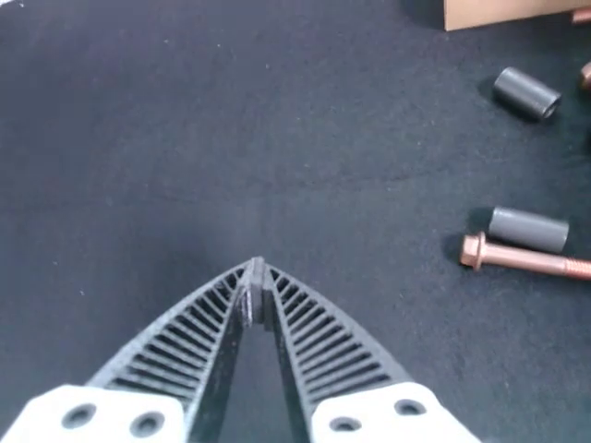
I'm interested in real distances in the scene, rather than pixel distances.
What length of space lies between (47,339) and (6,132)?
229mm

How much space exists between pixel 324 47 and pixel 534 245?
20.3 centimetres

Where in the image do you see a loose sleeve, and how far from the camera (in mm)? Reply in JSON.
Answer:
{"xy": [528, 230], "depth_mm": 210}

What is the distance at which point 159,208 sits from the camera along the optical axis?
301 mm

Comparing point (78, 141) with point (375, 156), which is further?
point (78, 141)

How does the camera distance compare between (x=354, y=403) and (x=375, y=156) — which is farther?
(x=375, y=156)

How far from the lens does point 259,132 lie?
0.990 ft

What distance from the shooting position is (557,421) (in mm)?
182

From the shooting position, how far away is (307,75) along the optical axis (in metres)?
0.310

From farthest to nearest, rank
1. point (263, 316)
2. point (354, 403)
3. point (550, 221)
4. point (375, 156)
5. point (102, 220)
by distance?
point (102, 220), point (375, 156), point (550, 221), point (263, 316), point (354, 403)

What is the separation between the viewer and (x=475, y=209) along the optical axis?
231 mm

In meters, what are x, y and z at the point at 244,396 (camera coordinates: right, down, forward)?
(-0.028, 0.095, 0.228)

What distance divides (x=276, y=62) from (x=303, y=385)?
0.943ft

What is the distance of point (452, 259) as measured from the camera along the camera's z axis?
22.4 cm

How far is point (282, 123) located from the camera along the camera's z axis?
299 mm

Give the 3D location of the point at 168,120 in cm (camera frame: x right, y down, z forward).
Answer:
(-10.2, -8.1, 33.6)

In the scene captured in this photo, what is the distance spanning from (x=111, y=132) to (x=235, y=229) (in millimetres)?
160

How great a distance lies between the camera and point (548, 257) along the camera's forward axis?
0.203 m
